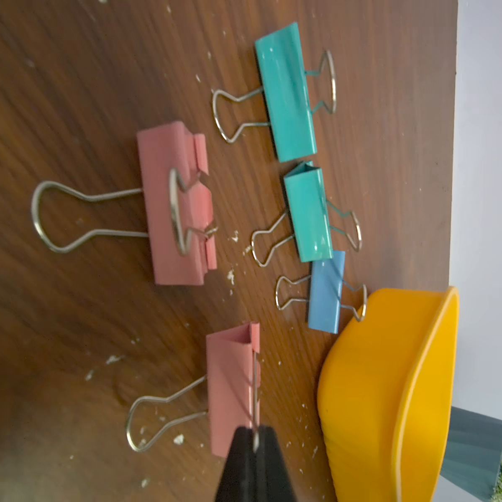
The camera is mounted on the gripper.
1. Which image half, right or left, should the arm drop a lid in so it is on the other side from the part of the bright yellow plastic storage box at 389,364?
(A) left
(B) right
A
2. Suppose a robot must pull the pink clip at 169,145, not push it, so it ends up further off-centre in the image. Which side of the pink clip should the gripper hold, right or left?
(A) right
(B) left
B
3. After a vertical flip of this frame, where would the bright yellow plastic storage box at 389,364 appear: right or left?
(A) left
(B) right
B
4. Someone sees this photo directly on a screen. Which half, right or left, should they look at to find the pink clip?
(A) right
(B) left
B
